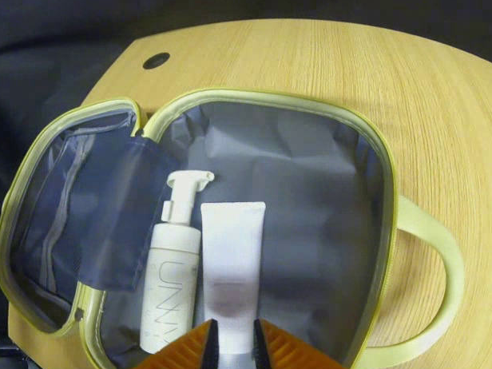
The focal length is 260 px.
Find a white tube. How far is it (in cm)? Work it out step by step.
Position in the image: (232, 220)
Edge pixels: (203, 277), (258, 277)
Size in pixels = 258 − 203 = 55 px
Physical size ≈ 4.6 cm
Distance = focal length × physical size / size in pixels = 260 × 4.6 / 55 = 21.7 cm
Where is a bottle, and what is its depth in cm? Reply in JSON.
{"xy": [172, 266], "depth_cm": 19.3}
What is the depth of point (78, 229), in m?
0.28
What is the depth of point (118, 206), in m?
0.20
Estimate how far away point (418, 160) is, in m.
0.23
